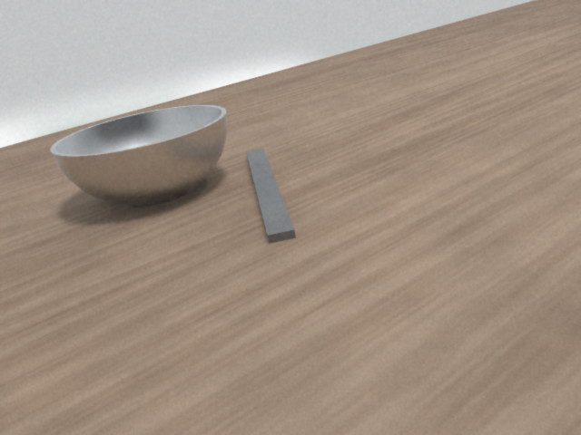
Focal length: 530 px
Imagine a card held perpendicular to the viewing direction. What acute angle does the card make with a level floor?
about 67 deg
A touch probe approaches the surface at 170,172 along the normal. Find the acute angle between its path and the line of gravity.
about 63 deg
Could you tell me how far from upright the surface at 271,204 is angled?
about 90 deg
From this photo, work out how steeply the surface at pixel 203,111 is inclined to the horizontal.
about 83 deg
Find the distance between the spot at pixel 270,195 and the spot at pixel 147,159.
about 2.9 inches
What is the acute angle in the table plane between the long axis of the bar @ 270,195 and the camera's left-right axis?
about 82 deg
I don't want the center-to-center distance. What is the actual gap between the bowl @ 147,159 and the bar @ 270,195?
about 0.9 inches
